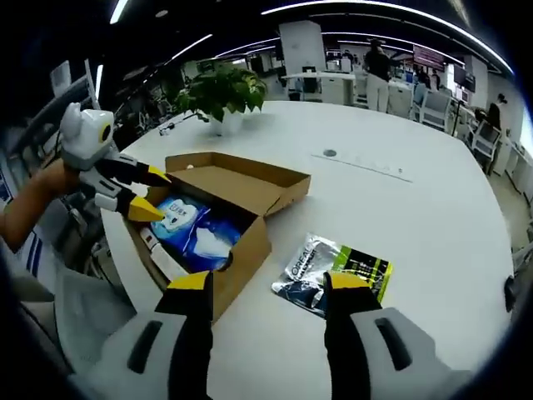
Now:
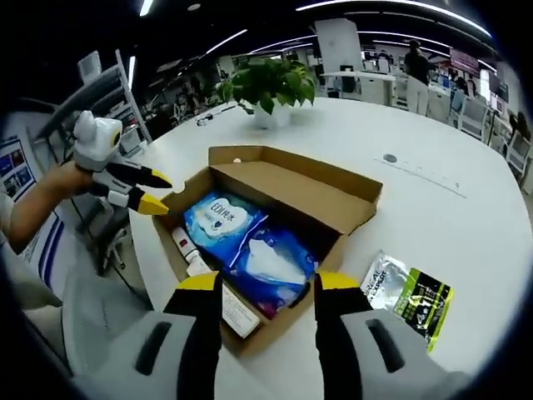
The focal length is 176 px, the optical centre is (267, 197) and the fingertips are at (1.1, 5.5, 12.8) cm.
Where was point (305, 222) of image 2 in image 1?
[234, 211]
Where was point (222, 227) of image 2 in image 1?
[177, 221]
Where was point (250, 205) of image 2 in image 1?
[198, 202]
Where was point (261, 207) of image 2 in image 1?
[206, 203]
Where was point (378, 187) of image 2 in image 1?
[303, 178]
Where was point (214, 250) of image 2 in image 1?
[171, 240]
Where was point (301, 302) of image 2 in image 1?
[229, 268]
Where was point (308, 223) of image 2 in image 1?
[240, 211]
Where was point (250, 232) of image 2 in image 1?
[197, 222]
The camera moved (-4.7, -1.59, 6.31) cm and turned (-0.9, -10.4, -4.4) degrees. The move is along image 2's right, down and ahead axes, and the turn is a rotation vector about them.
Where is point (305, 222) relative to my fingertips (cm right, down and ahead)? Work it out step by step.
Same point in image 1: (234, 211)
Lens distortion: small
Without the rotation = (234, 211) rotated by (0.9, 10.4, 4.4) degrees = (265, 207)
Disparity in x = 265 - 305 = -40 px
Pixels from centre = 265 - 267 = -2 px
Depth = (focal length * move right - pixels from centre * move ahead) / disparity = (176 * (-4.7) - (-2) * 6.31) / (-40) = (-827.2 - (-12.62)) / (-40) = -814.58 / (-40) = 20.4 cm
Right of the camera ≈ 4.5 cm
Down from the camera ≈ 3.1 cm
Offset = (right, down, depth) - fingertips = (4.5, 3.1, 20.4) - (1.1, 5.5, 12.8) = (3.4, -2.4, 7.6) cm
Would the fingertips close on that exact spot? no
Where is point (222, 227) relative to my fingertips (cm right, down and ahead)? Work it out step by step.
Same point in image 1: (177, 221)
Lens distortion: too large to triangulate
Depth ≈ 27.0 cm
Right of the camera ≈ -7.1 cm
Down from the camera ≈ 4.8 cm
Offset = (right, down, depth) - fingertips = (-7.1, 4.8, 27.0) - (1.1, 5.5, 12.8) = (-8.2, -0.7, 14.2) cm
Would the fingertips close on that exact spot? no
